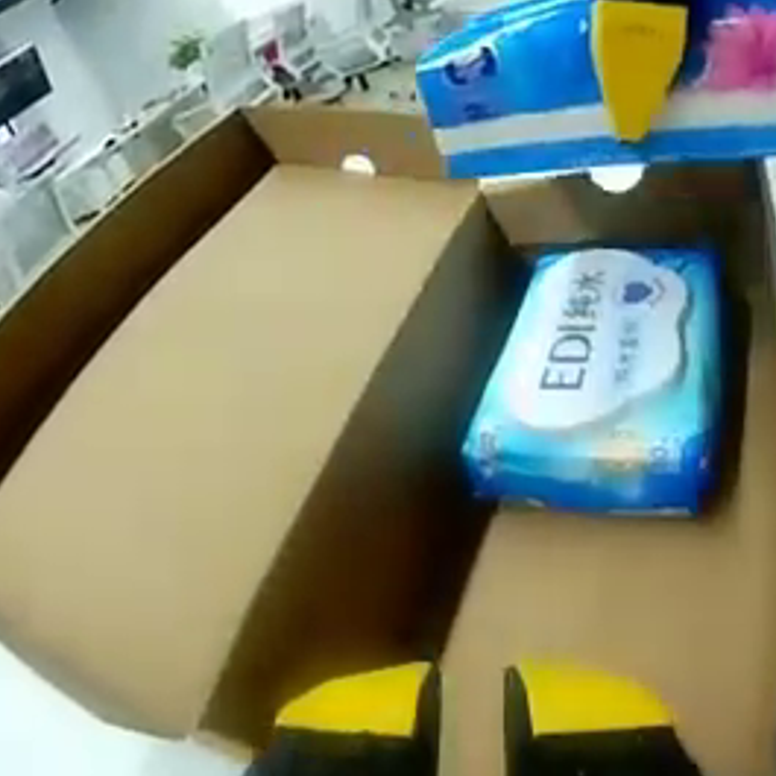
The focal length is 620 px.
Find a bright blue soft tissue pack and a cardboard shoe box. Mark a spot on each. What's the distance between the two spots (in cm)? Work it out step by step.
Bright blue soft tissue pack: at (595, 420), depth ≈ 23.2 cm
Cardboard shoe box: at (185, 478), depth ≈ 20.8 cm
Offset across the image ≈ 15.3 cm
Depth offset = 23.2 - 20.8 = 2.4 cm
Total distance = sqrt(offset across the image^2 + depth offset^2) = sqrt(15.3^2 + 2.4^2) = 15.5 cm
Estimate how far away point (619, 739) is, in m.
0.084
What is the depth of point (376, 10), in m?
3.740
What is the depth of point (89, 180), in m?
3.009
